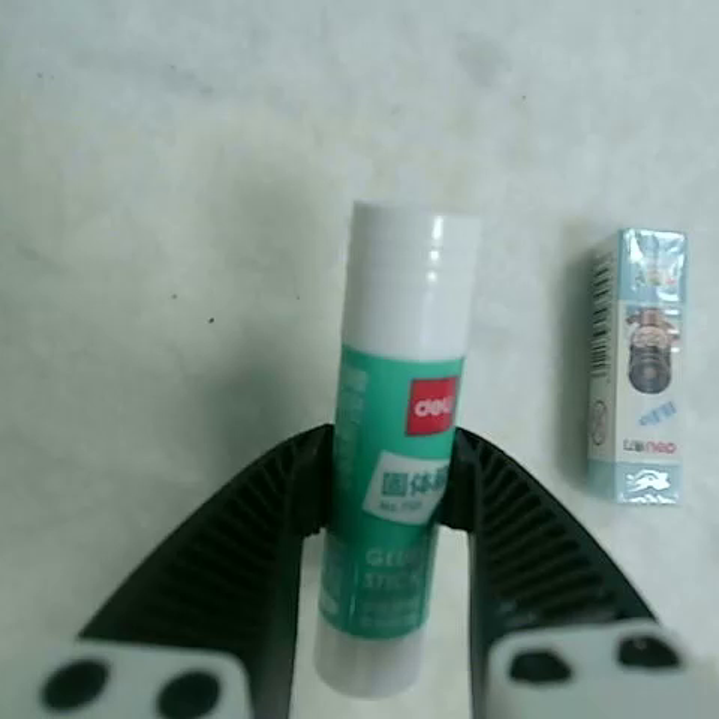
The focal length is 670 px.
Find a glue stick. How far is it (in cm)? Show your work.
Location: (411, 270)
Opposite edges: (334, 446), (449, 459)
Span in the image = sqrt((449 - 334)^2 + (459 - 446)^2) = 116 px
True span: about 2.0 cm
Depth = focal length * true span / span in the image = 670 * 2.0 / 116 = 11.6 cm
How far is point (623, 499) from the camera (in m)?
0.142
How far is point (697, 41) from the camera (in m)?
0.173
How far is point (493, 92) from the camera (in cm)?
16.4
